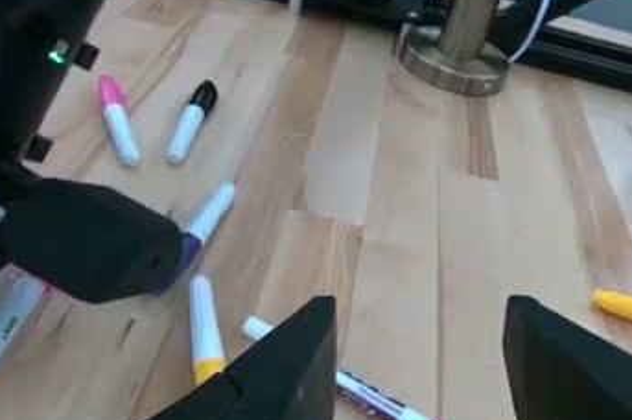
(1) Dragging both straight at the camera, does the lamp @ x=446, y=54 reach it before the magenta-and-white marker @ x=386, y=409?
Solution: no
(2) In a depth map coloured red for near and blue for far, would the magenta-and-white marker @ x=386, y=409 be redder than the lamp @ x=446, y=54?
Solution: yes
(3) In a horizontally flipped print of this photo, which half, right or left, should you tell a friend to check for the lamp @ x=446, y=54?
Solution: left
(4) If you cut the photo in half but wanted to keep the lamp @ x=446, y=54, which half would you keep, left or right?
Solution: right
